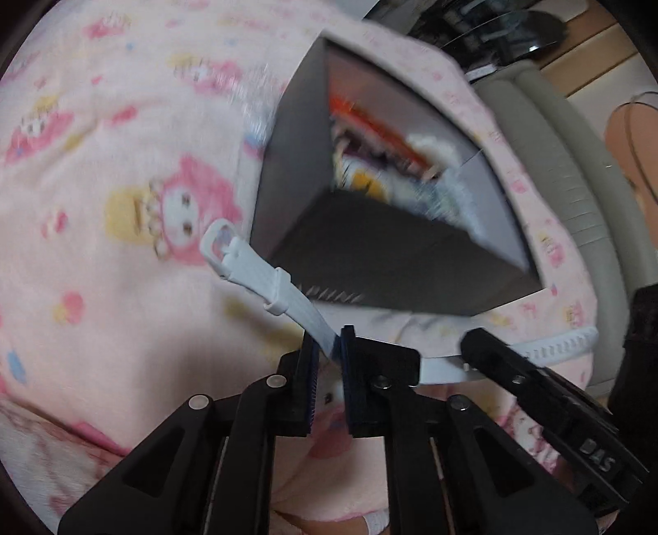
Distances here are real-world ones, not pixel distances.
Query: Between pixel (445, 67) and pixel (189, 173), how far is it?
Result: Around 1.084 metres.
Query: Answer this for the image: pixel (182, 316) closer to the camera than pixel (189, 173)?
Result: Yes.
Query: Range to pixel (543, 299)?
Result: Around 0.383 metres.
Query: I'd like to know the distance between pixel (280, 169) and pixel (323, 208).
Result: Around 0.069 metres.
Query: Can you tell me which is farther away, pixel (135, 347) or pixel (445, 67)?
Result: Pixel (445, 67).
Query: How much is the distance from pixel (543, 299) to pixel (182, 316)?
Result: Around 0.596 metres.
